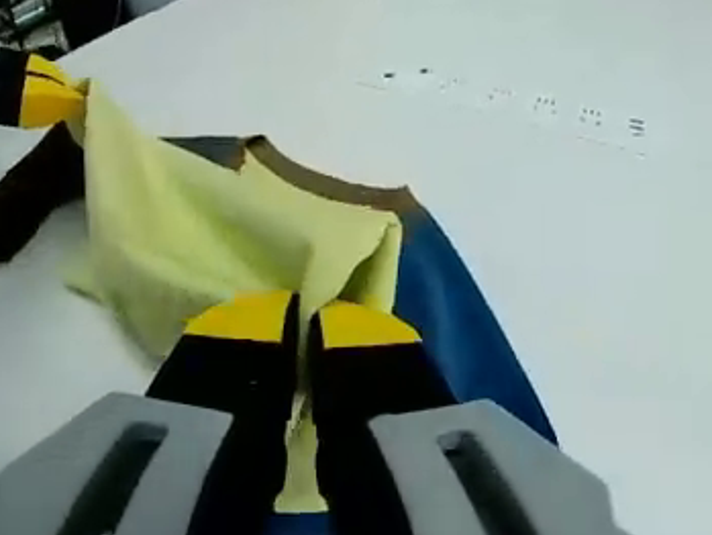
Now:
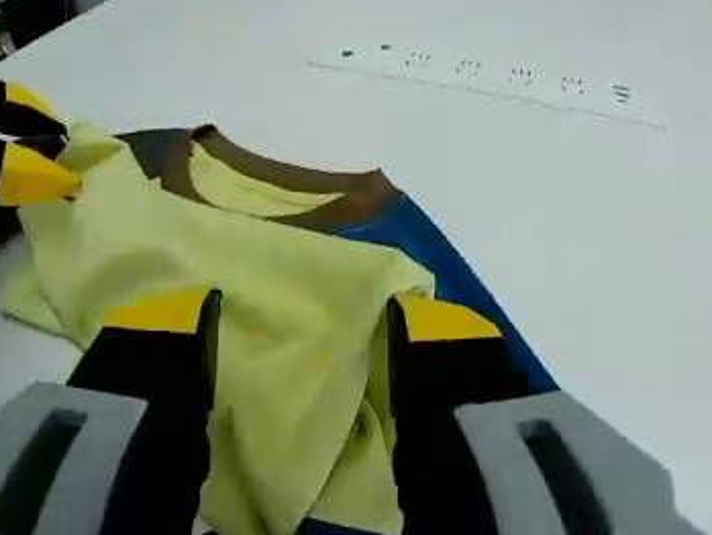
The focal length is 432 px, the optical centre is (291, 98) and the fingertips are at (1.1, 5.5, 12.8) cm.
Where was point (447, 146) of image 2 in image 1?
[471, 167]
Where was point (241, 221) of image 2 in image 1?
[283, 225]
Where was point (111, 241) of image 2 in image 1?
[164, 236]
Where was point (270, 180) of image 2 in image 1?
[310, 189]
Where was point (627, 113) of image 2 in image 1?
[641, 146]
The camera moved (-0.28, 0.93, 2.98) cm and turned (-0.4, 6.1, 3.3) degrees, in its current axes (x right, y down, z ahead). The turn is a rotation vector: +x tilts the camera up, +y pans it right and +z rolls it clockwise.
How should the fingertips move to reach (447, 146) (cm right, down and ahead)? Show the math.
Same point in image 1: (471, 167)
Lens distortion: too large to triangulate
Depth ≈ 24.5 cm
Right of the camera ≈ 9.3 cm
Down from the camera ≈ 2.8 cm
From the fingertips = (right, down, depth) - fingertips = (9.3, 2.8, 24.5) - (1.1, 5.5, 12.8) = (8.2, -2.7, 11.7) cm
If I closed now, would that point be between the fingertips? no
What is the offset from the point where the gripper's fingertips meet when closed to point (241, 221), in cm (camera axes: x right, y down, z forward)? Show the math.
Same point in image 1: (283, 225)
Lens distortion: small
Without the rotation = (283, 225) rotated by (0.4, -6.1, -3.3) degrees = (244, 224)
Parallax in x = 244 - 241 = 3 px, too small to triangulate
Depth ≈ 17.8 cm
Right of the camera = (x - centre x) · depth / focal length = (241 - 291) · 17.8 / 432 = -2.1 cm
Down from the camera = (y - centre y) · depth / focal length = (221 - 98) · 17.8 / 432 = 5.1 cm
From the fingertips = (right, down, depth) - fingertips = (-2.1, 5.1, 17.8) - (1.1, 5.5, 12.8) = (-3.2, -0.4, 5.0) cm
If I closed now, would that point be between the fingertips? no
